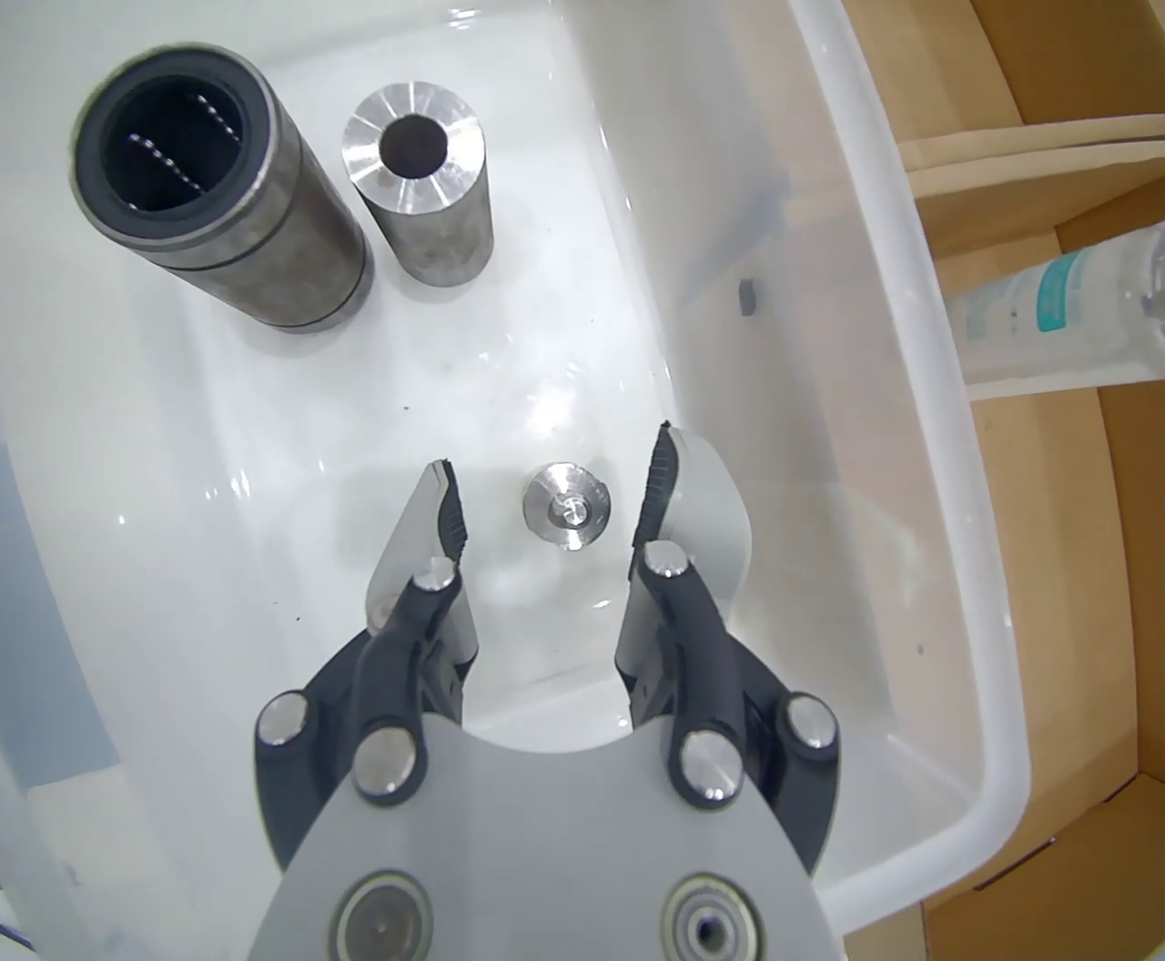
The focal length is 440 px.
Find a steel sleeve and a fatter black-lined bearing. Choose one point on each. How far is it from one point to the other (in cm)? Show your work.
Steel sleeve: at (422, 187), depth: about 11.3 cm
Fatter black-lined bearing: at (219, 190), depth: about 9.1 cm
Difference in the image plane: about 4.1 cm
Depth difference = 11.3 - 9.1 = 2.2 cm
Straight-line distance = sqrt(difference in the image plane^2 + depth difference^2) = sqrt(4.1^2 + 2.2^2) = 4.7 cm
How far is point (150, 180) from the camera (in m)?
0.10
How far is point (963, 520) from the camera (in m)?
0.08
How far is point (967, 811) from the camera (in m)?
0.09
